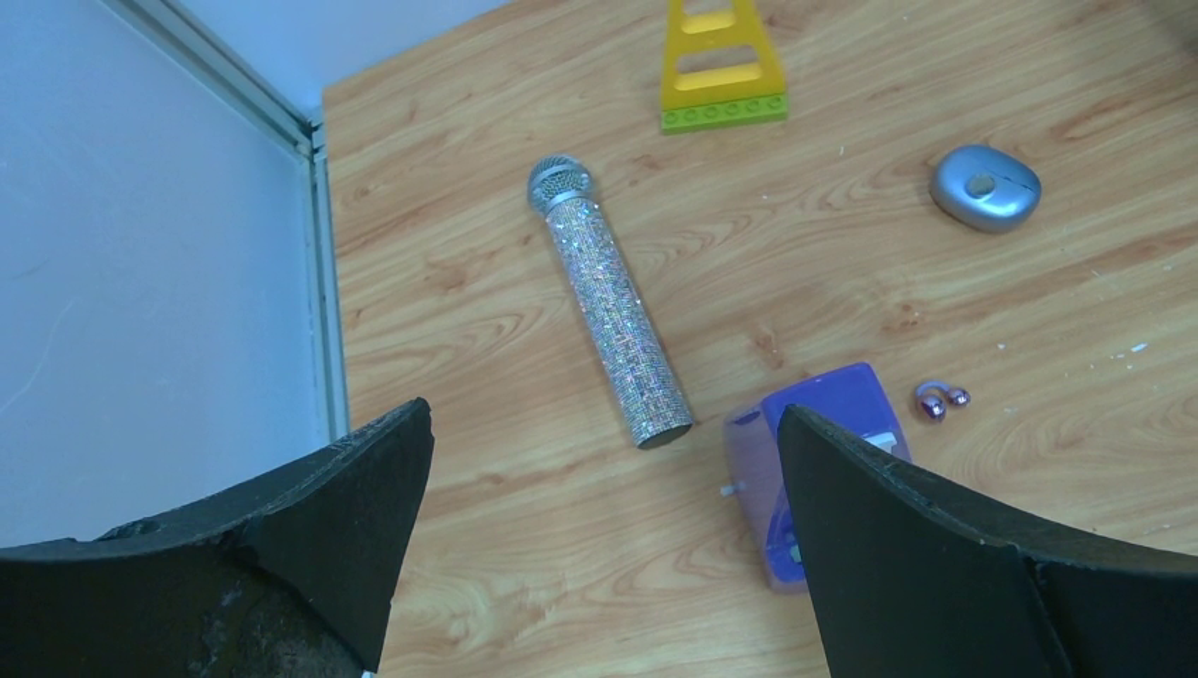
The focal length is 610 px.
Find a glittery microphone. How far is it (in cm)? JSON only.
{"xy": [611, 304], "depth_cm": 41.3}
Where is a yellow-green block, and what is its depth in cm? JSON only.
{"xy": [721, 64], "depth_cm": 49.4}
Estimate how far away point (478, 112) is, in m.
0.554
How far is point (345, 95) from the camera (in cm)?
61.2
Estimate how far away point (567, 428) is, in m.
0.432
